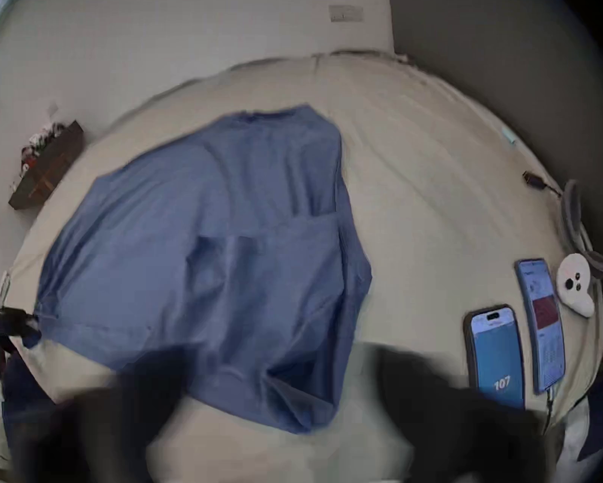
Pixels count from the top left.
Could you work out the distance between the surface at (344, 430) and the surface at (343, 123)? My estimate is 446 mm.
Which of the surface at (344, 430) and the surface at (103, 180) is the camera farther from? The surface at (103, 180) lies farther out.
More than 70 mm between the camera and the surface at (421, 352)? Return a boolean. True
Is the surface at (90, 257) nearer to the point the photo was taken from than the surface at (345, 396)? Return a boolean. False
